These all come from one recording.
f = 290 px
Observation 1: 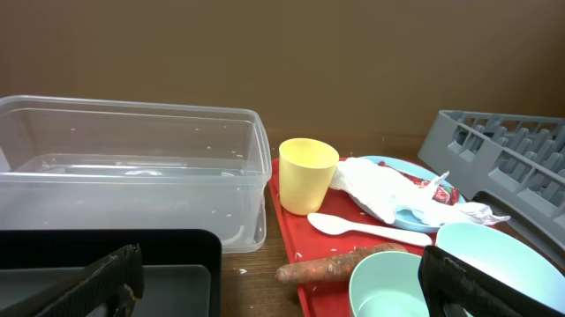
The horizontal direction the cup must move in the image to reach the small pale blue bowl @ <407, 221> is right.
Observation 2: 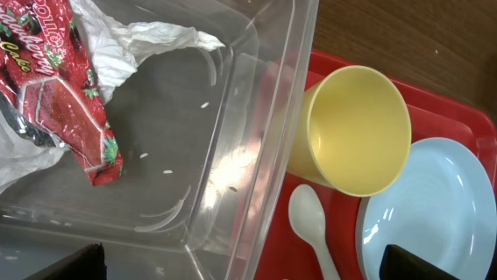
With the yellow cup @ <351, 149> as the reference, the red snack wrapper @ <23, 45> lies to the left in the picture.
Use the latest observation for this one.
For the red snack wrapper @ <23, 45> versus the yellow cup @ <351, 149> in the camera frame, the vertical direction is up.
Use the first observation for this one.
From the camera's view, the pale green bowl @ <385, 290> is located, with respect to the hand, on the right.
